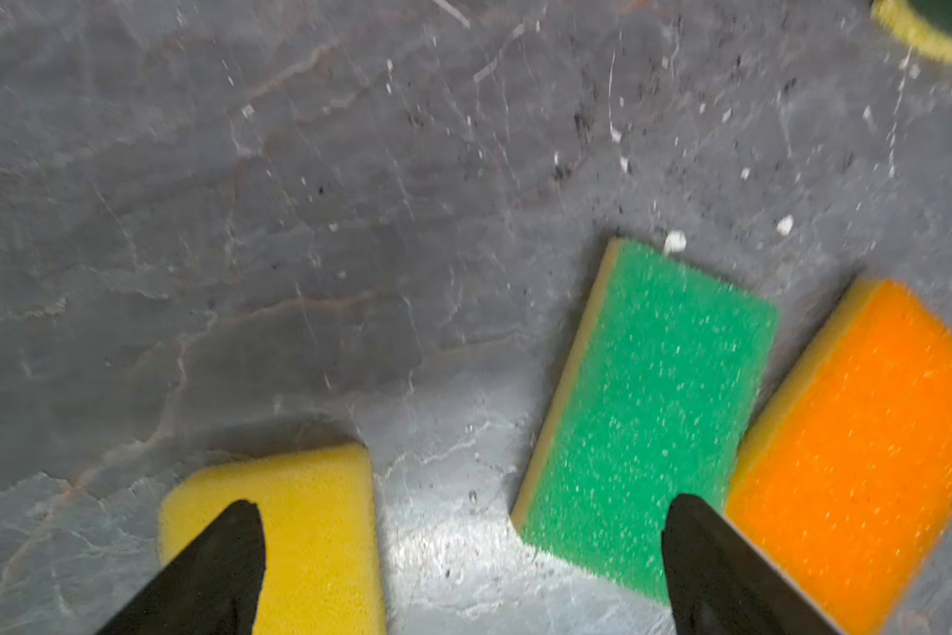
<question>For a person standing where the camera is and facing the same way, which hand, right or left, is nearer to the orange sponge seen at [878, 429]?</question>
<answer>right</answer>
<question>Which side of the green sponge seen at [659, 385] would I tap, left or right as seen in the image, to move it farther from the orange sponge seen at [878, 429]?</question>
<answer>right</answer>
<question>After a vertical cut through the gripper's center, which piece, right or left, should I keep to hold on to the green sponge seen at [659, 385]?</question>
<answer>right</answer>
